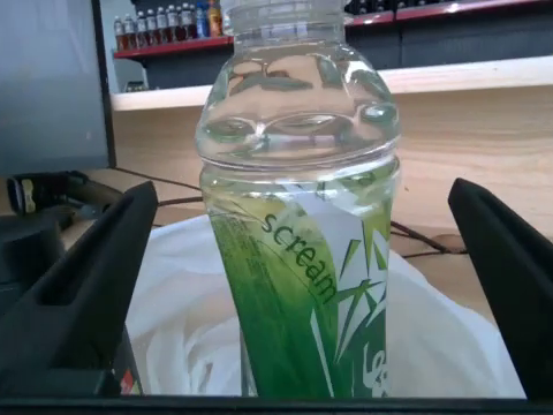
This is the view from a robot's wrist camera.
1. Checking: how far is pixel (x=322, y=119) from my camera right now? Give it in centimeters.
10.8
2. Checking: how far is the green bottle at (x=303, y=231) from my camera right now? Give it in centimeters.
11.1
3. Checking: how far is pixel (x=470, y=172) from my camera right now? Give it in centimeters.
40.4
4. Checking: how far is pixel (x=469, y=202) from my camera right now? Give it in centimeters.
11.0
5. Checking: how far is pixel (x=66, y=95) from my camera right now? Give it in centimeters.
41.2
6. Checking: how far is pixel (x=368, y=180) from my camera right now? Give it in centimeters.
11.4
